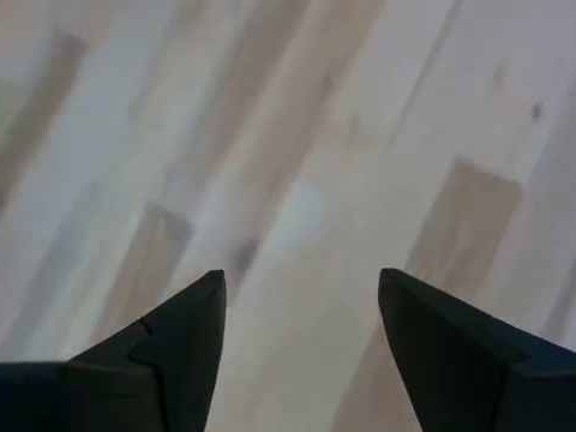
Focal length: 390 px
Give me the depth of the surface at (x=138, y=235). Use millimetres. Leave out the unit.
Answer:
256
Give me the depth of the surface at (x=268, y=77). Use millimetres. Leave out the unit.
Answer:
267
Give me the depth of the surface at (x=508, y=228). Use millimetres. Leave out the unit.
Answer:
249
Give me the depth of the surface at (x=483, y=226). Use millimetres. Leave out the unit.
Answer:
250
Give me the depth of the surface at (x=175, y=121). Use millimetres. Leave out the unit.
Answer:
265
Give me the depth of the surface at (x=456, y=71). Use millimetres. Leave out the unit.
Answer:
263
